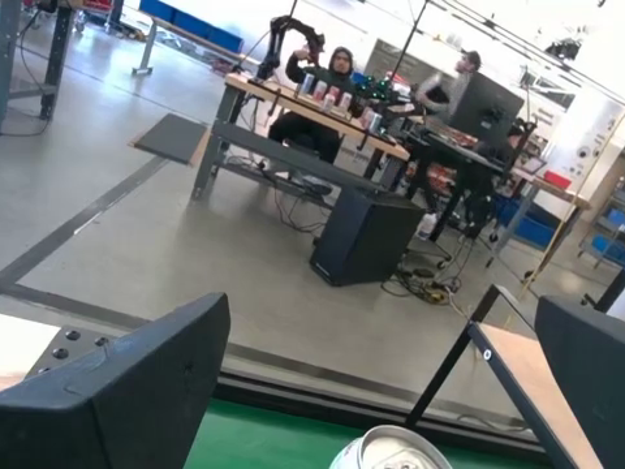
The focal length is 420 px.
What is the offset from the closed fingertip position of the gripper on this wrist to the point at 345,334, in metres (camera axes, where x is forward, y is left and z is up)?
(2.071, -0.159, -0.497)

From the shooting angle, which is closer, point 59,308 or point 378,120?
point 59,308

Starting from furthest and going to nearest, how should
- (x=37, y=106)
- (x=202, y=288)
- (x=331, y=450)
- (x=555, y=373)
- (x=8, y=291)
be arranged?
1. (x=37, y=106)
2. (x=202, y=288)
3. (x=8, y=291)
4. (x=331, y=450)
5. (x=555, y=373)

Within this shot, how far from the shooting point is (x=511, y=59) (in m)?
4.510

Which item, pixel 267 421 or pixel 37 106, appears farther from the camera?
pixel 37 106

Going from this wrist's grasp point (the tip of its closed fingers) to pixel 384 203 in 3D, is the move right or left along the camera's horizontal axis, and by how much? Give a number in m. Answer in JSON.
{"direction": "right", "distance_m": 0.396}

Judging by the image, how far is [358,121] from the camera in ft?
8.546

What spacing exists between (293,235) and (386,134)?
0.965m

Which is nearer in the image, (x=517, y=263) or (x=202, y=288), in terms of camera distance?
(x=202, y=288)

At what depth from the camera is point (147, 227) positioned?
239.8cm

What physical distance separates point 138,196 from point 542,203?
11.643 ft

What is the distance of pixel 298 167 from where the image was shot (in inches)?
98.47

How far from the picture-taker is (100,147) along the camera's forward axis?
3.129 meters

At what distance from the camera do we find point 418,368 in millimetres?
2135

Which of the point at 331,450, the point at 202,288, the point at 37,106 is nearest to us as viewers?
the point at 331,450

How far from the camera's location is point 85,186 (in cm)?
255.1

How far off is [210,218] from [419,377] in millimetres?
1621

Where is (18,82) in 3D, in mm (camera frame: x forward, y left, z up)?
(3054, 2008, 1043)

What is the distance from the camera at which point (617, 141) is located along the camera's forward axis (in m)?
4.482

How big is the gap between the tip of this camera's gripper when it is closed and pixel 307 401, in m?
0.291

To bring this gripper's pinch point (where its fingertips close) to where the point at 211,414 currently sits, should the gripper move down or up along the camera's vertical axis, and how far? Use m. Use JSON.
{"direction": "down", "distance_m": 0.125}

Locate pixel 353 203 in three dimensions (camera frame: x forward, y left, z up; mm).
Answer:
(2394, -239, 174)

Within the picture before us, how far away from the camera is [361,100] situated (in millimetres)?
2747

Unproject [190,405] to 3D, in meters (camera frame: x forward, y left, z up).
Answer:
(0.087, 0.024, -0.035)

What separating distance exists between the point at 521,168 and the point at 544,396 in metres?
3.701

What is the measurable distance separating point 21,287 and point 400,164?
208.9 centimetres

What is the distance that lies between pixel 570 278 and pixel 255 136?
3.189 meters
